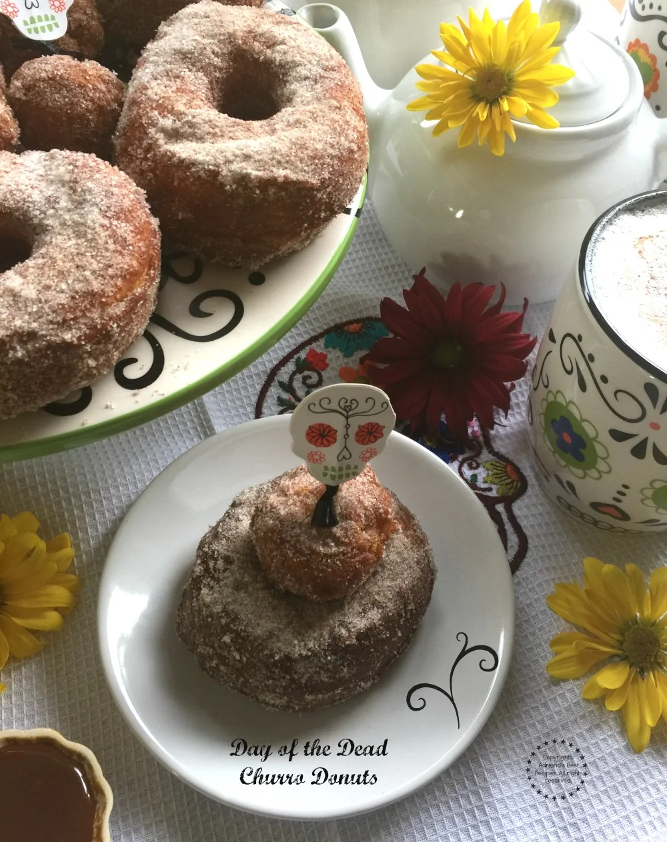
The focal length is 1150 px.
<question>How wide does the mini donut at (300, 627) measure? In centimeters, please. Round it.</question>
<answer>9cm.</answer>
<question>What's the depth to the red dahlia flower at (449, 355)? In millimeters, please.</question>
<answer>473mm.</answer>
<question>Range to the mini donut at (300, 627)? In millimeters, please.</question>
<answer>401mm.</answer>
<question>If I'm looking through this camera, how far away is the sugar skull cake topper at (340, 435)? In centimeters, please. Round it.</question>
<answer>37cm.</answer>
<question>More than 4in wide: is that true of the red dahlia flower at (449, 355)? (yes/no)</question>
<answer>No.</answer>
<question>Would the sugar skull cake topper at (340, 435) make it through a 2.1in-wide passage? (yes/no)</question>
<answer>Yes.</answer>
